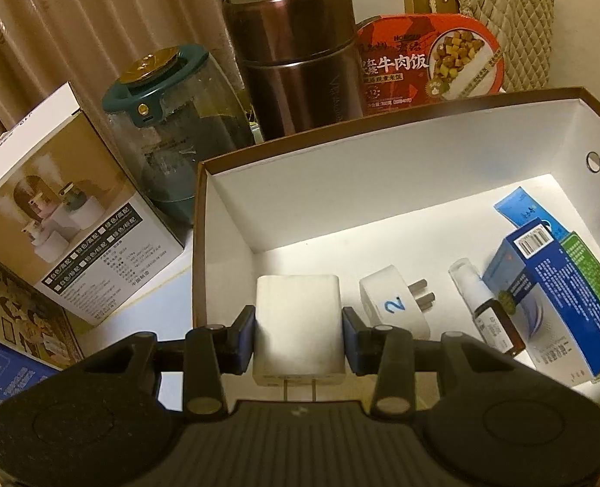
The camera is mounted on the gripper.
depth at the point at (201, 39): 99.0 cm
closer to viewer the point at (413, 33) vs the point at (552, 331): the point at (552, 331)
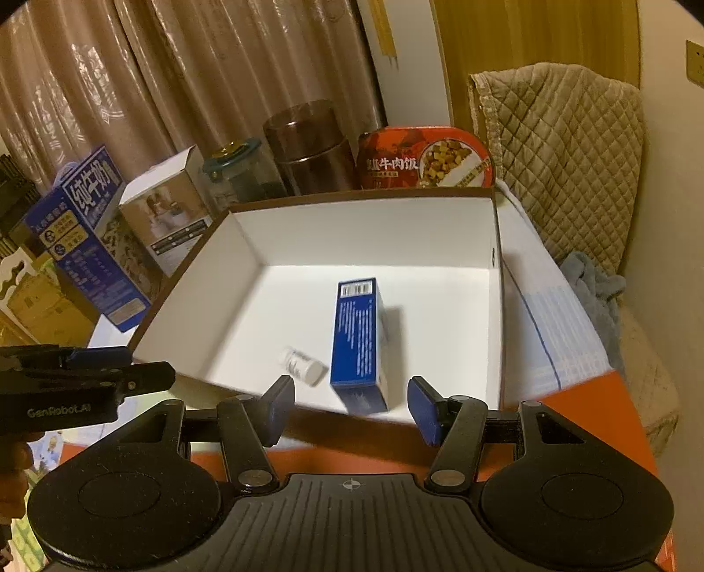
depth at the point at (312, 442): 29.4 cm
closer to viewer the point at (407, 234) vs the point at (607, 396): the point at (607, 396)
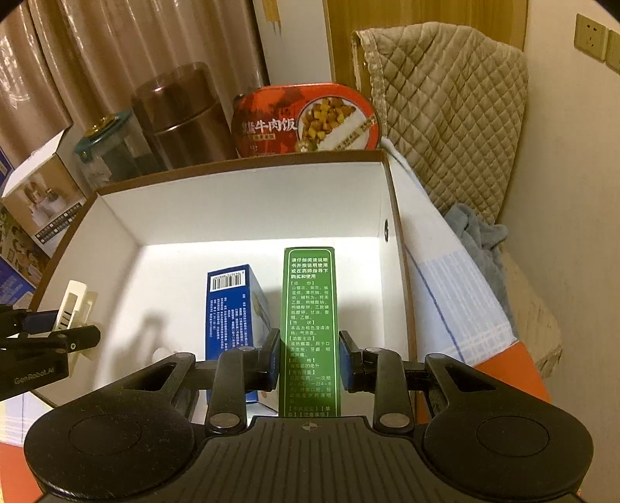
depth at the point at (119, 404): 5.4 cm
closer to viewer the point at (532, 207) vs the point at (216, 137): the point at (216, 137)
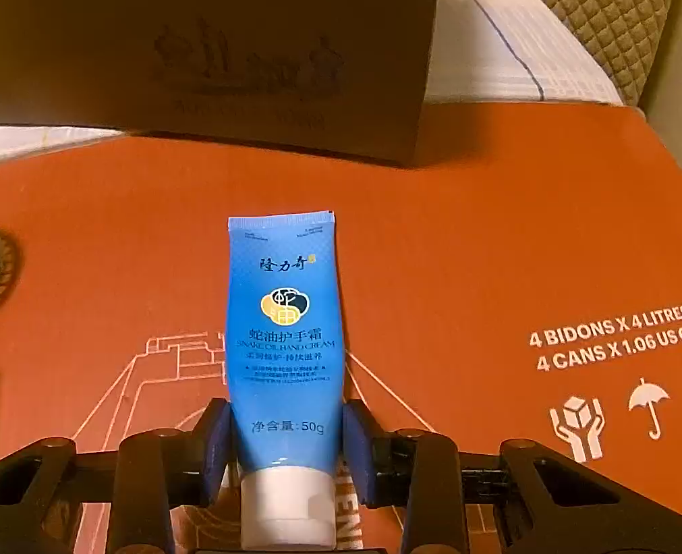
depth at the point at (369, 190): 23.3 cm
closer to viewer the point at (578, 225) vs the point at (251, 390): the point at (251, 390)
